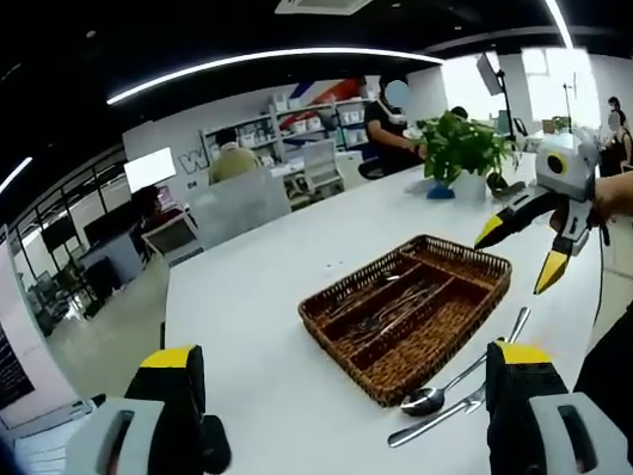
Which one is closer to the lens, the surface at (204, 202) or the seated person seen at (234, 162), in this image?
surface at (204, 202)
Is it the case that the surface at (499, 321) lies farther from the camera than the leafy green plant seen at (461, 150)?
No
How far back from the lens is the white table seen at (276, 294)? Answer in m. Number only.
0.60
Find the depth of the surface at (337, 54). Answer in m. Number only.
4.40
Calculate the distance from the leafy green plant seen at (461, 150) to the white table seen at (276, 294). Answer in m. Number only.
0.71
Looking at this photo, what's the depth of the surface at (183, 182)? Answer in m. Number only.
4.78
